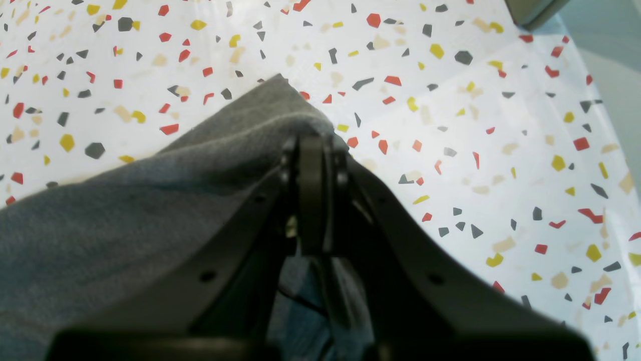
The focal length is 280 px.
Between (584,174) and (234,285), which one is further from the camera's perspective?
(584,174)

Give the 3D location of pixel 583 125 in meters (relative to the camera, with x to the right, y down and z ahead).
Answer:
(0.214, -0.045, 0.220)

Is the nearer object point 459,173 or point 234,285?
point 234,285

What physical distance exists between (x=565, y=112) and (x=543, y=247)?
11.2cm

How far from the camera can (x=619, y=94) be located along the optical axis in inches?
8.90

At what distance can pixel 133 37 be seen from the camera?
0.23 metres

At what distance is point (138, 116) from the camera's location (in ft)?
0.71

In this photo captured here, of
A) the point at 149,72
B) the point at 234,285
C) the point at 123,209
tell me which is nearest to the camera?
the point at 234,285

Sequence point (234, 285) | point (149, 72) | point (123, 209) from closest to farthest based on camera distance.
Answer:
point (234, 285) → point (123, 209) → point (149, 72)

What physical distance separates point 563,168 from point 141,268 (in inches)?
12.60

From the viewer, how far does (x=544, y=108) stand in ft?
0.73

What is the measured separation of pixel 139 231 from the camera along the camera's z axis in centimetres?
18.5

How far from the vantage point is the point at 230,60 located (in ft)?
0.74

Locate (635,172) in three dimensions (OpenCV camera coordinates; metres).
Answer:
(0.251, -0.007, 0.215)

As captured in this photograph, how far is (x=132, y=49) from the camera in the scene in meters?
0.23

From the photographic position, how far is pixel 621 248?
20.4 cm

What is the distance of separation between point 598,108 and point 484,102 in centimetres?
9.6

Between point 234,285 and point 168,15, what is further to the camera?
point 168,15

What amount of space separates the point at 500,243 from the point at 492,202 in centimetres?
3.1

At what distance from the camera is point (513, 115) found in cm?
22.1

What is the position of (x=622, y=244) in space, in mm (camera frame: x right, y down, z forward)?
(230, 48, 205)

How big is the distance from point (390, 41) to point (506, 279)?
0.679 ft

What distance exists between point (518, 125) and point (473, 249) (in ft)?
0.35
